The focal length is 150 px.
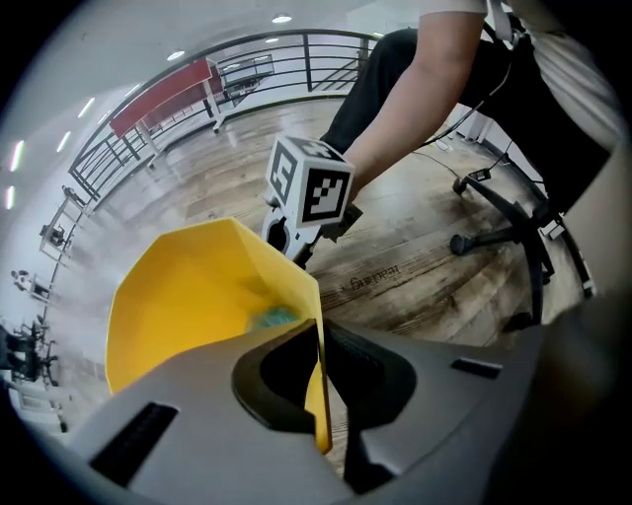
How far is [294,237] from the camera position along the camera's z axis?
7.59 inches

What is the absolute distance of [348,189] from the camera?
15.5 cm

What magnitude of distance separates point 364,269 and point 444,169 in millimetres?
801

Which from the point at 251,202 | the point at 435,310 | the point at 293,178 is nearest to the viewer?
the point at 293,178

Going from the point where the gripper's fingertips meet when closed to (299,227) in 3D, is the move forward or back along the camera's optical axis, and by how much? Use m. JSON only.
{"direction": "forward", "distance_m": 0.036}

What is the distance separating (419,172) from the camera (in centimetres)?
59.8

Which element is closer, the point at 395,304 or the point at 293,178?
the point at 293,178

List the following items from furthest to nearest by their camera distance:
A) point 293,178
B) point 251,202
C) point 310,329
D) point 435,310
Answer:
1. point 251,202
2. point 435,310
3. point 293,178
4. point 310,329

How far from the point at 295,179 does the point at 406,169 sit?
736 millimetres

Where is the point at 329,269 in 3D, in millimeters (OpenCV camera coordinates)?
(34, 60, 394)

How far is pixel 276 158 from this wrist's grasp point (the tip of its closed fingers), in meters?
0.162

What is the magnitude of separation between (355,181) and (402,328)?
1.140ft

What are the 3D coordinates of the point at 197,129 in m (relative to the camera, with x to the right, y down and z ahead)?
(-1.558, -1.552, 1.336)

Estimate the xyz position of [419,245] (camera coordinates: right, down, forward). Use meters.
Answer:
(0.319, -0.007, 0.412)

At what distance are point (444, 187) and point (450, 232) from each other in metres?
0.278

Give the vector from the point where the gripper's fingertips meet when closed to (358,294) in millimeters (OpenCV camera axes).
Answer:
(98, 65, 248)

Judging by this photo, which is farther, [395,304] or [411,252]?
[411,252]

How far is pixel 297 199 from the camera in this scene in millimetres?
128

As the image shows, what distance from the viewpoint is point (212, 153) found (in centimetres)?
85.7

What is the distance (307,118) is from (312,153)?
1362 millimetres

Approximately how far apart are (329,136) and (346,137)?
0.188 ft

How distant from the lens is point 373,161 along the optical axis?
192 millimetres

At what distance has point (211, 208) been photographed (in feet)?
1.809

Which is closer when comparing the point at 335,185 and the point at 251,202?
the point at 335,185

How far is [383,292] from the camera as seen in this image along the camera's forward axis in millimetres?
355

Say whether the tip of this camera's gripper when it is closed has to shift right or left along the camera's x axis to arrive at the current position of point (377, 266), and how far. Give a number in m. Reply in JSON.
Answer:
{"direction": "right", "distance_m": 0.158}

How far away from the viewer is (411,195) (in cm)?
51.7
